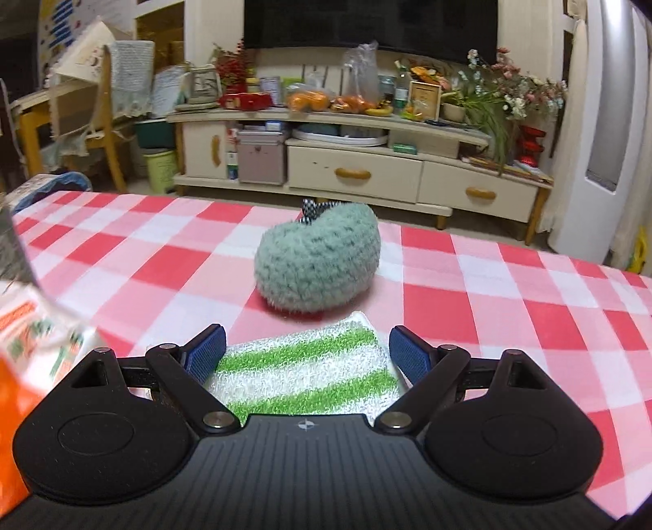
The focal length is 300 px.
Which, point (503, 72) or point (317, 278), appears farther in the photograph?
point (503, 72)

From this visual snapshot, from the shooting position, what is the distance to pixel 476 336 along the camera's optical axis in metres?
0.172

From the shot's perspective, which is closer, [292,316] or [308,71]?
[292,316]

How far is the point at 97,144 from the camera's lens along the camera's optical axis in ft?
3.711

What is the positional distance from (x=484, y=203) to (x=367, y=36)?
83.1 centimetres

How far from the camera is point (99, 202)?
0.337 meters

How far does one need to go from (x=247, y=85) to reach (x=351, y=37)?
0.506 m

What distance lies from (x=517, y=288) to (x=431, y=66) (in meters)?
1.234

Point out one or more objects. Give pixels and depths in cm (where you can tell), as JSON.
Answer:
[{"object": "green-and-white striped cloth", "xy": [306, 373]}, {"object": "grey-green knitted ball", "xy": [318, 263], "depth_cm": 17.0}]

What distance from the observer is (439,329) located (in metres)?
0.179

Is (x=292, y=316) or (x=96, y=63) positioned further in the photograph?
(x=96, y=63)

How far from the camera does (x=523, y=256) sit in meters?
0.255

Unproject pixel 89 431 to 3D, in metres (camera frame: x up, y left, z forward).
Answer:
(-0.033, 0.042, 0.040)

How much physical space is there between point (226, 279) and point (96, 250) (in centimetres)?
14.7

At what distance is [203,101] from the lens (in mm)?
1168

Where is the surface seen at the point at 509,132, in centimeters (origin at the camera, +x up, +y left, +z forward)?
(50.1, -79.4, 94.7)

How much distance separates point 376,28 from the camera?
3.198 feet

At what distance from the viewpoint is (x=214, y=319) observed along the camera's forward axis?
0.181m
